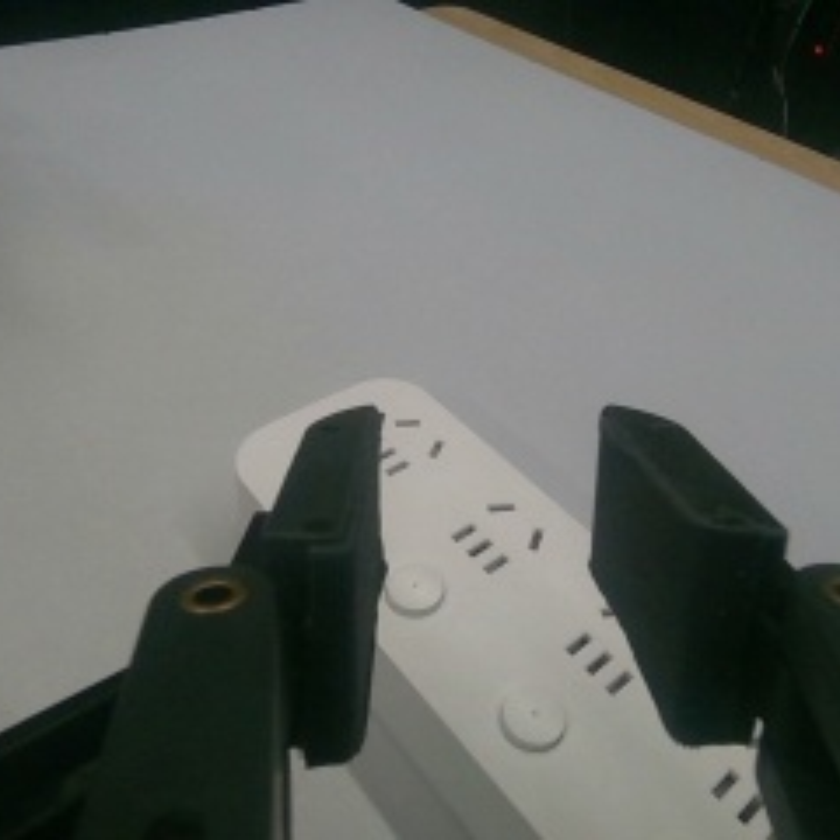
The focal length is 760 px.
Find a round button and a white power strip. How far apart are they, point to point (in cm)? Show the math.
Round button: pixel (537, 722), depth ≈ 16.7 cm
White power strip: pixel (505, 673), depth ≈ 17.6 cm
Difference in the image plane ≈ 1.0 cm
Depth difference = 17.6 - 16.7 = 0.9 cm
Distance = √(difference in the image plane² + depth difference²) = √(1.0² + 0.9²) = 1.3 cm
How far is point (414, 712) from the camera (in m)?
0.176
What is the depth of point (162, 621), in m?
0.070
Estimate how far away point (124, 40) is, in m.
0.550
